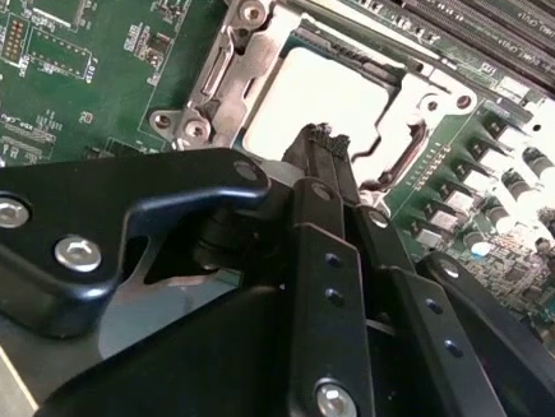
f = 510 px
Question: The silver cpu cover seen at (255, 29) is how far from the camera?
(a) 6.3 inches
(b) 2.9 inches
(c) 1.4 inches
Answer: a

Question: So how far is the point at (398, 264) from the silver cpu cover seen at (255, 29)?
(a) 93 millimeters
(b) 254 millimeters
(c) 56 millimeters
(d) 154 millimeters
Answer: a

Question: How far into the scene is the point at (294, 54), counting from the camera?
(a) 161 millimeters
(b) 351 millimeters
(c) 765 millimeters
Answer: a

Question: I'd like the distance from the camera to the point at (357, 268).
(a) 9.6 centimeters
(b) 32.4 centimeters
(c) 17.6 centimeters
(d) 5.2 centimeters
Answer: a

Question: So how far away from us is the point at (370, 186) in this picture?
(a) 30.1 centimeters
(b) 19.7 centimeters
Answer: b

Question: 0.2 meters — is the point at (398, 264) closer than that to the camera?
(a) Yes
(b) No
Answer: a

